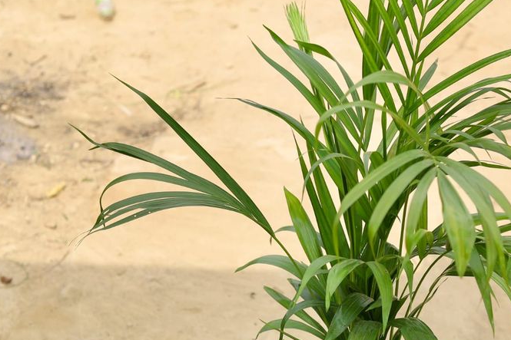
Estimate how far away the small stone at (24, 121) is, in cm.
429.7
